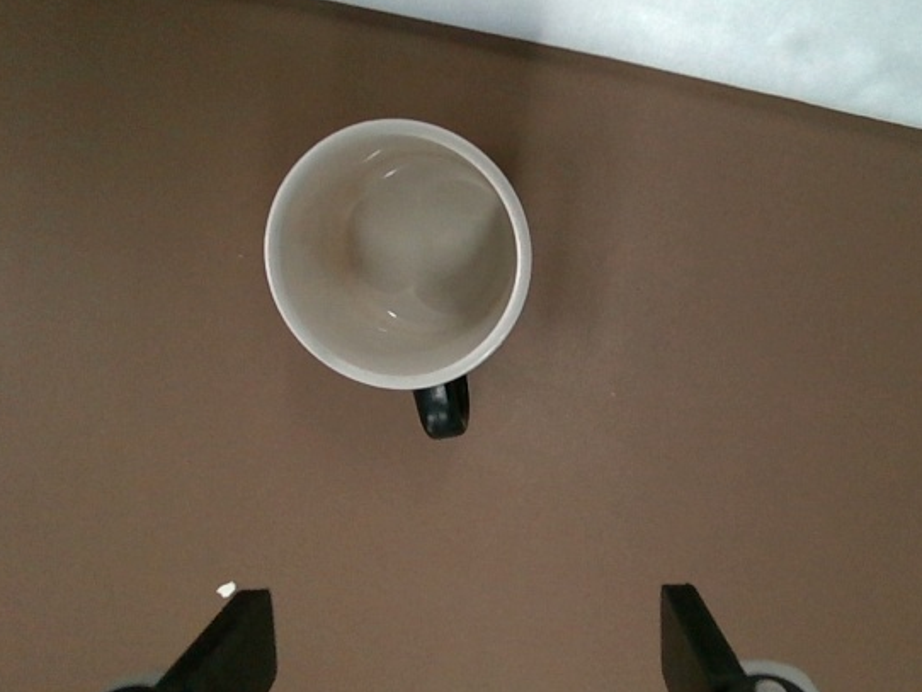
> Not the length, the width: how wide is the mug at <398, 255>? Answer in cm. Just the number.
9.7
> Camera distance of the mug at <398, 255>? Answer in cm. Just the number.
31.8
